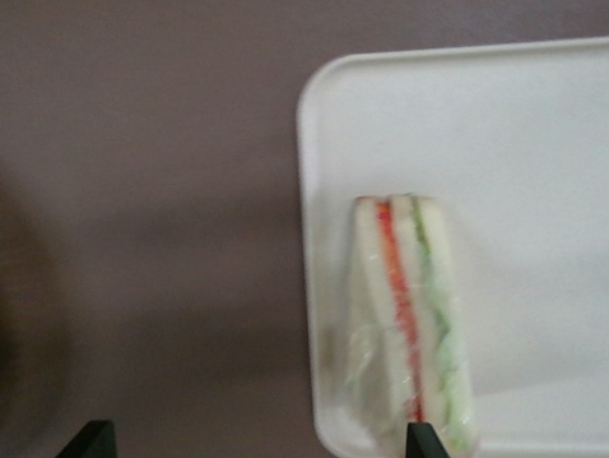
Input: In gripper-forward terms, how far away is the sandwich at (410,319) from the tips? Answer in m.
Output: Around 0.100 m.
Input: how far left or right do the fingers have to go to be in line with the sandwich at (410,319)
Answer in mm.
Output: 70 mm right.
